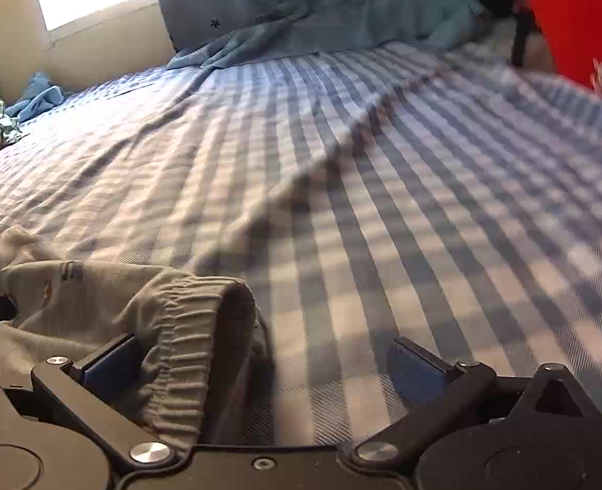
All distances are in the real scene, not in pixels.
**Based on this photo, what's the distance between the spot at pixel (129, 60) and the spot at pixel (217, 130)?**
Roughly 40 in.

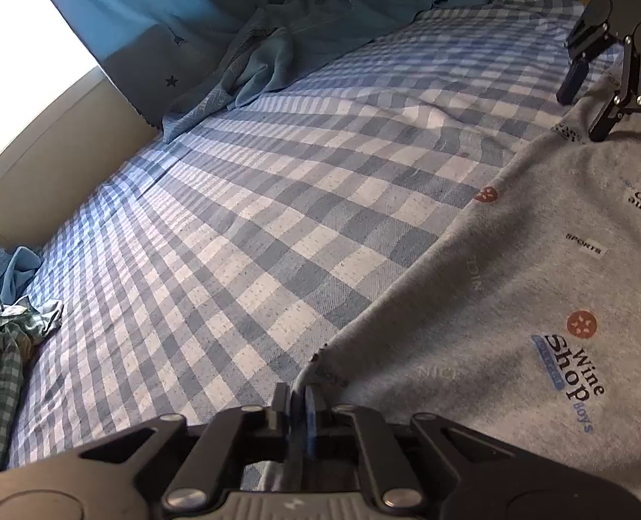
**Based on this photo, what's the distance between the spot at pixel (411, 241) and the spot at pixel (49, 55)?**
Roughly 41 in.

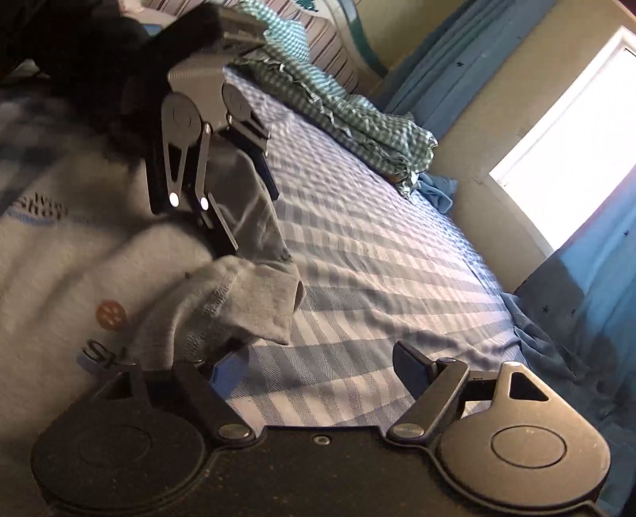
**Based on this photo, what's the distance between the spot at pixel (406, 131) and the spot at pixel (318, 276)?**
Roughly 29 in.

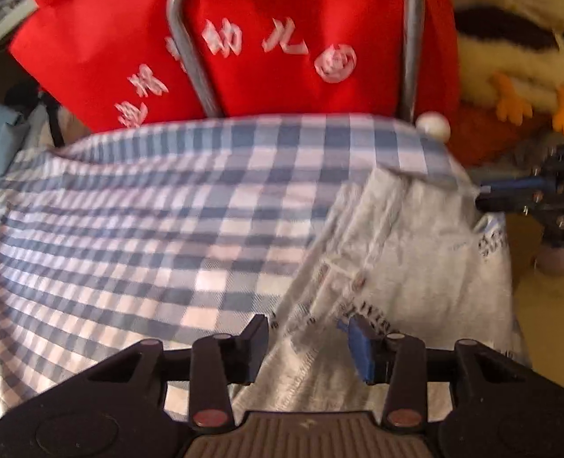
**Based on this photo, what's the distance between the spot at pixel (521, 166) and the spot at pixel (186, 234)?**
Roughly 30 in.

